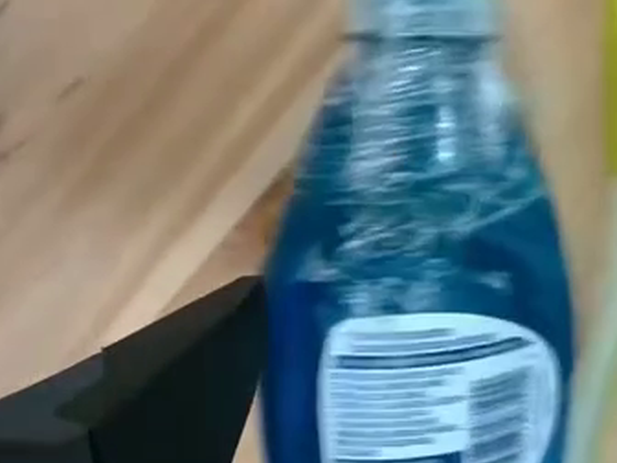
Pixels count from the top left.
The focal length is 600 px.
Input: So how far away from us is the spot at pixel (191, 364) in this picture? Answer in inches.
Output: Looks like 3 in.
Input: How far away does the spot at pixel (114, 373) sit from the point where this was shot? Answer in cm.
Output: The camera is 7 cm from the spot at pixel (114, 373).
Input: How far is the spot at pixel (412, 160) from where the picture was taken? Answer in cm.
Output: Approximately 10 cm.
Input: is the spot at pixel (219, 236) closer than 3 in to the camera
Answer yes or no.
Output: no
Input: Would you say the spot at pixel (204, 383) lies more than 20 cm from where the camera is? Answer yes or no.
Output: no
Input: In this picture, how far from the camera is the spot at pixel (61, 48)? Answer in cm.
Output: Roughly 13 cm from the viewpoint.
